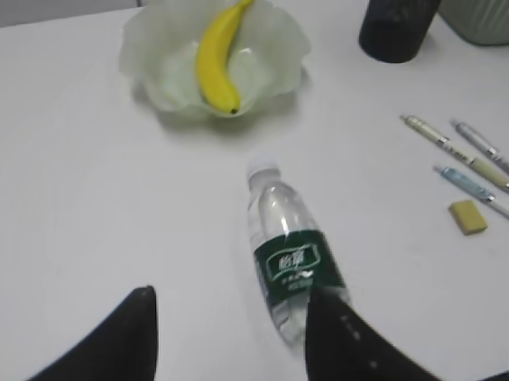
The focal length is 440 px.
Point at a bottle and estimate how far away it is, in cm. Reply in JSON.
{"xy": [293, 257], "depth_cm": 35.9}
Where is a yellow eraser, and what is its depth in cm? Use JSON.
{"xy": [471, 222], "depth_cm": 42.4}
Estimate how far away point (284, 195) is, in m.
0.396
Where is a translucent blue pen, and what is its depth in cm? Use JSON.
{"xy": [449, 173], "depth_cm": 46.1}
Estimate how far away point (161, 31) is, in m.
0.538
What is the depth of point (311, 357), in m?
0.111
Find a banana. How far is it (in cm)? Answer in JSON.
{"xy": [221, 94], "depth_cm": 46.1}
